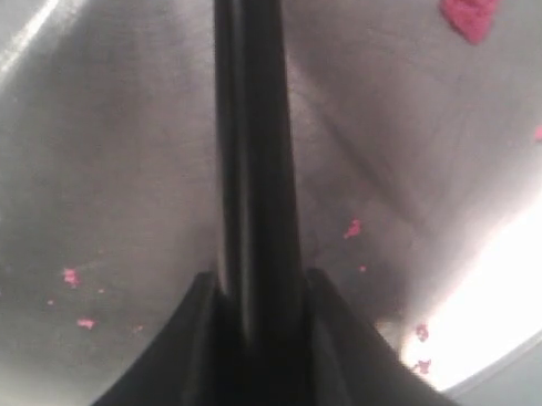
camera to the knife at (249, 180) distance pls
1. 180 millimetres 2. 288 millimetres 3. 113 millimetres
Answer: 3.
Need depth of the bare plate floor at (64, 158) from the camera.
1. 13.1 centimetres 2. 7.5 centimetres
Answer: 1.
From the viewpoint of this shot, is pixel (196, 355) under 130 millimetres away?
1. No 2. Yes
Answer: 2.
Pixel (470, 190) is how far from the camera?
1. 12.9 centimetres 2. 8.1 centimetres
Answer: 1.
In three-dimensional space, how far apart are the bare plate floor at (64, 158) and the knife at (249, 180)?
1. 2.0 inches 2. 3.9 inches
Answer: 1.
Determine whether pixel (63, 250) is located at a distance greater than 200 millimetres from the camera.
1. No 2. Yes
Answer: 1.
